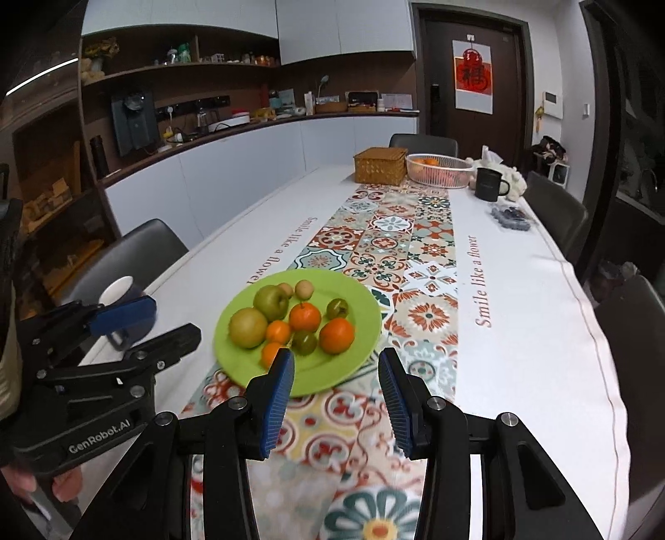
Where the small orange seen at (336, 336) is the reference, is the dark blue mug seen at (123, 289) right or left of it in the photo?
Left

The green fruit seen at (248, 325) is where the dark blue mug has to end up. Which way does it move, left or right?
Right

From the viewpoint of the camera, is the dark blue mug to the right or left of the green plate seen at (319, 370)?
Left

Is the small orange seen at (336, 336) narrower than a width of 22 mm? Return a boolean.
False

